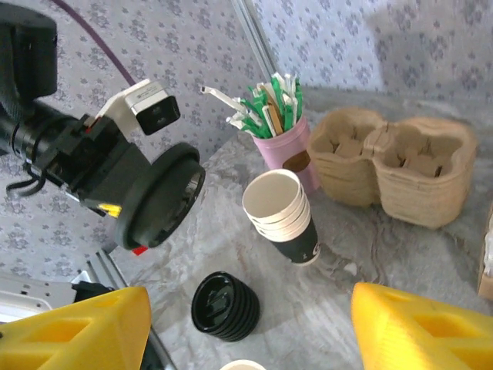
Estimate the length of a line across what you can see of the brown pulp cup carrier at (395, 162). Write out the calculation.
Real span ≈ 21.8 cm
Opposite edges: (309, 141), (470, 181)
Span in pixels = √((470 - 309)² + (181 - 141)²) = 166 px
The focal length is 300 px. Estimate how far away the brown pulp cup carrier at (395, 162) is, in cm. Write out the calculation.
Distance = focal length × real span / span in pixels = 300 × 21.8 / 166 = 39.4 cm
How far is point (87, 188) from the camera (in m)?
0.243
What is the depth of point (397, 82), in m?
0.696
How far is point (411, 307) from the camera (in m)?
0.073
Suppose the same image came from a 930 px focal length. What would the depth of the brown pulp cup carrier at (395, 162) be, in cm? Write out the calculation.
Distance = focal length × real span / span in pixels = 930 × 21.8 / 166 = 122.1 cm
